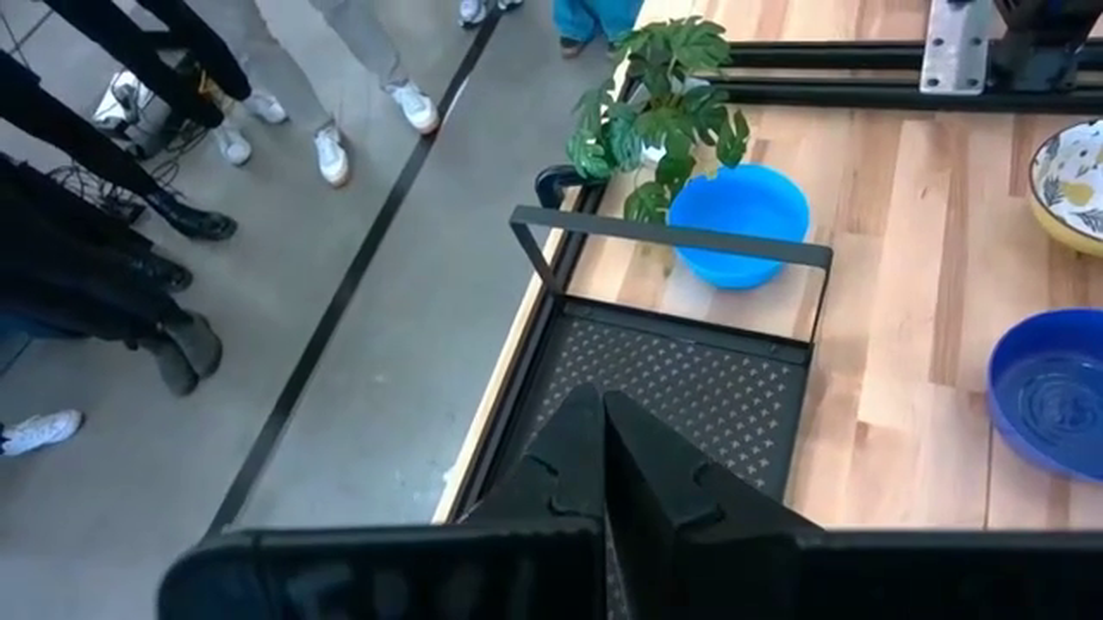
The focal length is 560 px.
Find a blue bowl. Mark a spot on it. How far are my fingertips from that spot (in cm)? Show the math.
Where the fingertips would meet: at (608, 413), depth ~ 11.0 cm
Blue bowl: at (1046, 355), depth ~ 40.5 cm
Forward = object depth - fingertip depth = 40.5 - 11.0 = 29.5 cm
Right of the fingertips ~ 35.0 cm
Down from the fingertips ~ 1.0 cm
Distance = sqrt(forward**2 + right**2 + down**2) = sqrt(29.5**2 + 35.0**2 + 1.0**2) = 45.8 cm
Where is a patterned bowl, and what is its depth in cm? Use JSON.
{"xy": [1065, 164], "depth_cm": 44.3}
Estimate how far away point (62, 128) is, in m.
1.775
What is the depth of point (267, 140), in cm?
236.2
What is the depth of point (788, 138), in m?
0.563
